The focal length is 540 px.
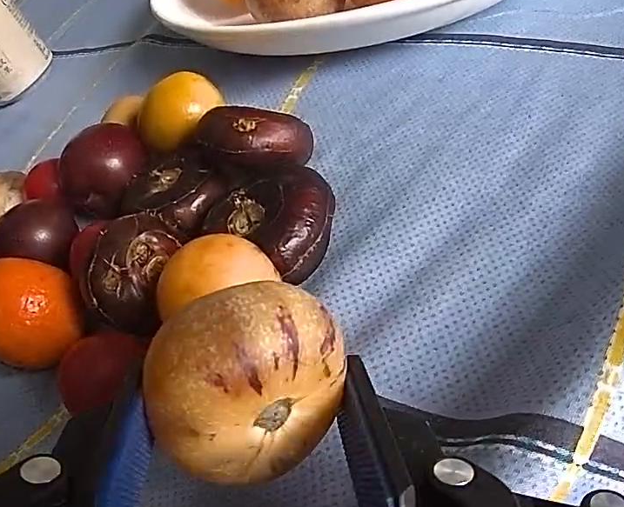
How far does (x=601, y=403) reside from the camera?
104mm

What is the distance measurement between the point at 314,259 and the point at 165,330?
2.68 inches

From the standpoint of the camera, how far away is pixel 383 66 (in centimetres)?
22.5

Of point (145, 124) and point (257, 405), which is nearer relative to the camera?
point (257, 405)

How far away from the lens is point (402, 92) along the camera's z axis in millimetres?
209

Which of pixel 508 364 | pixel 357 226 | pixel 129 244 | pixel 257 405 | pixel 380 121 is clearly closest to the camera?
pixel 257 405

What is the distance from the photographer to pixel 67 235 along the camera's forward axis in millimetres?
197

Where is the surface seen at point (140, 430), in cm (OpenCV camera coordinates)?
(-3.3, 3.5, 9.8)

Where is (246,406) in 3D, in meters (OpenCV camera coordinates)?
(-0.011, 0.028, 0.094)

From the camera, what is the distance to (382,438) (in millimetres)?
90

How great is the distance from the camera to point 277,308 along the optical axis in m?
0.103

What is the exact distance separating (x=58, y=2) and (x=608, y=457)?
592 millimetres

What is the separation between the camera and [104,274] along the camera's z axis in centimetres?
15.3

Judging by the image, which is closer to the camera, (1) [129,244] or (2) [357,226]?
(1) [129,244]

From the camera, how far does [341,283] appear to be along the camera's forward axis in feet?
0.541

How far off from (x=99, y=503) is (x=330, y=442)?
7.7cm

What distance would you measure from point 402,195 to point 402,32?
7.5 cm

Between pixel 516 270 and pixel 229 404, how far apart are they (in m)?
0.094

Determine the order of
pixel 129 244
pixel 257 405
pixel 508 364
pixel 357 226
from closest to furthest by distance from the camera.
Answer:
pixel 257 405 < pixel 508 364 < pixel 129 244 < pixel 357 226

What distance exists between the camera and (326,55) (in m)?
0.239

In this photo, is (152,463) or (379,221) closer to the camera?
(152,463)

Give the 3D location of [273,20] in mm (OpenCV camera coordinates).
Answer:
(-15, -103, 221)

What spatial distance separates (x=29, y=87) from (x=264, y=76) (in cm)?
22.9
